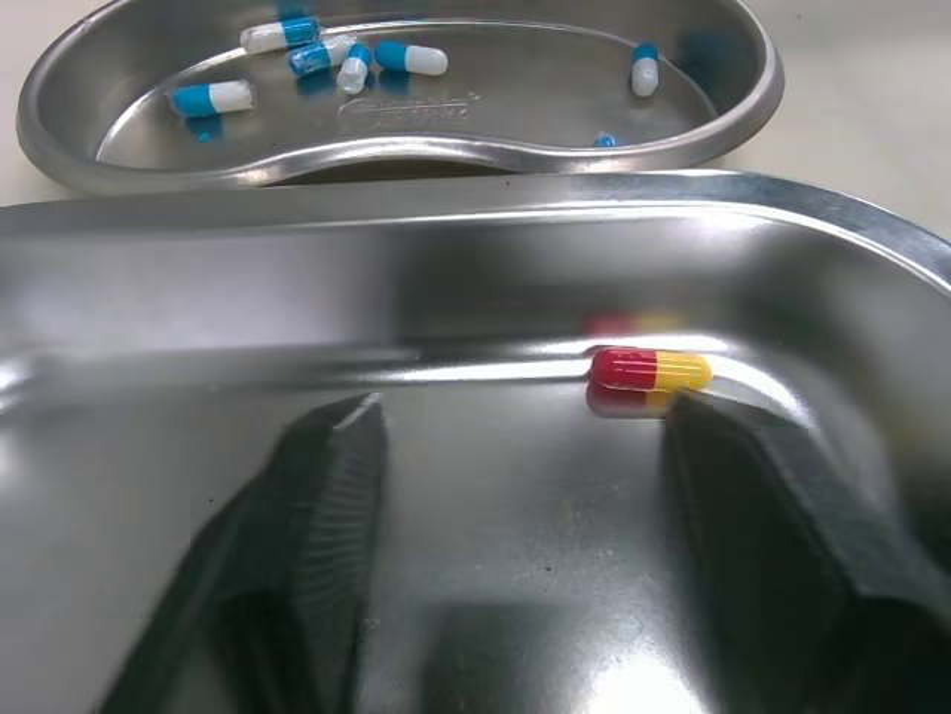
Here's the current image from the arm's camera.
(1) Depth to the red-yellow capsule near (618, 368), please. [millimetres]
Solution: 106 mm
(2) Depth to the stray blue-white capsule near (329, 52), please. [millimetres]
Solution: 178 mm
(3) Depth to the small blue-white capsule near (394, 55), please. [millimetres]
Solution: 174 mm
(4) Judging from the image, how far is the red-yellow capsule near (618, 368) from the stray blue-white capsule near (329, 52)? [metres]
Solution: 0.140 m
